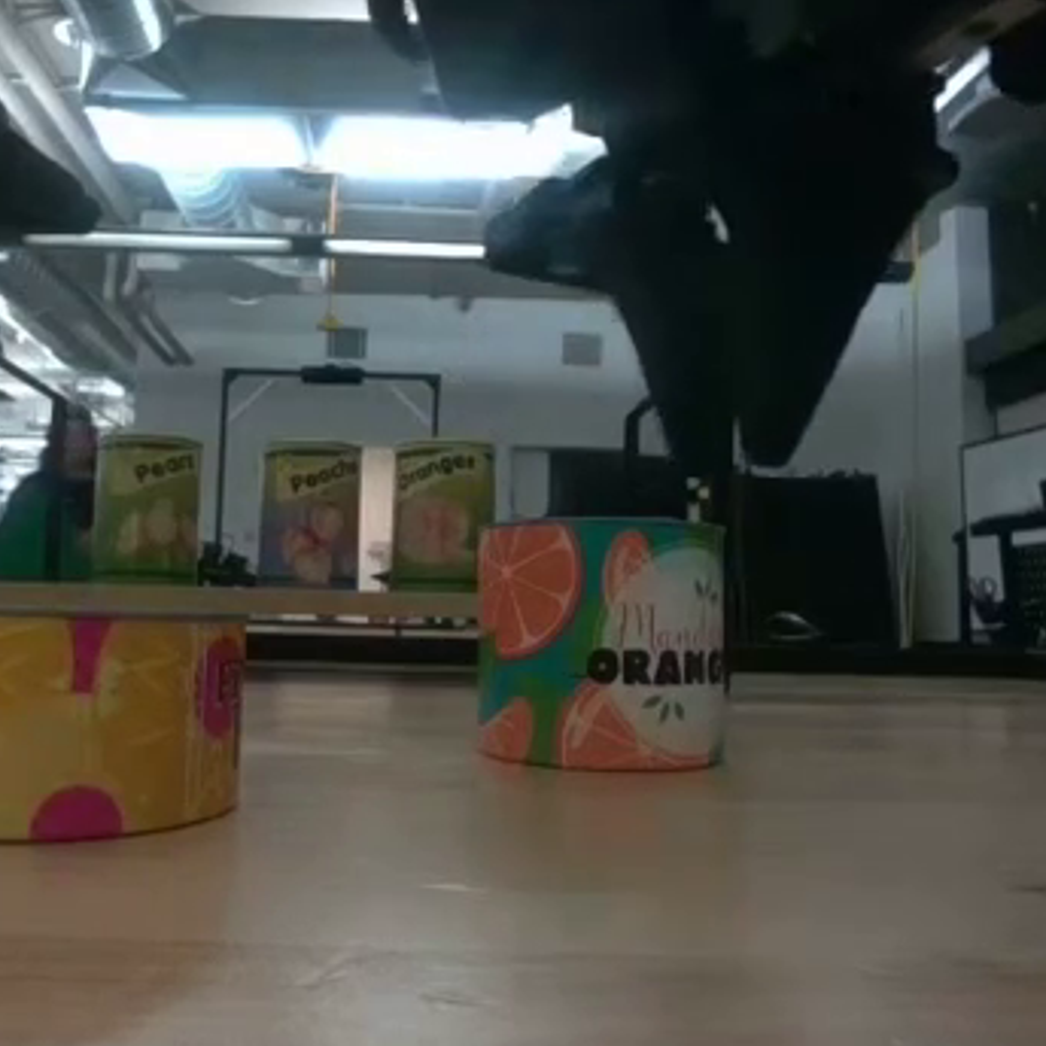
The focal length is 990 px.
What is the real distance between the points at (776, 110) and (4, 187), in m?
0.233
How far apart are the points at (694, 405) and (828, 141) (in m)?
0.072
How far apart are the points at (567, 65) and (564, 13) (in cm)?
3.0
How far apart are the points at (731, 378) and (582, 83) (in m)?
0.087
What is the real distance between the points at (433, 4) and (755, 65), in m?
0.078
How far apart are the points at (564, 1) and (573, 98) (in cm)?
5.3
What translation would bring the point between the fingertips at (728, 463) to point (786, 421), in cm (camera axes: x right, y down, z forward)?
0.9, -0.9, -1.4
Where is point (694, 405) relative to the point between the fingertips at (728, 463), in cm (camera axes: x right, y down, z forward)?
-0.5, -1.6, 1.2
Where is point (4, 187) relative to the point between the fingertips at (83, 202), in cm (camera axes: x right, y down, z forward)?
-2.0, 0.0, -1.4
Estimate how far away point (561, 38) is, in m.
0.225
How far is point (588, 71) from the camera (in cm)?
25.0
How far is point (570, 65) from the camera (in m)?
0.243
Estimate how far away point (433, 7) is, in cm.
23.8
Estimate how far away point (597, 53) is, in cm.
24.0
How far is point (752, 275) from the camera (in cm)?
22.9
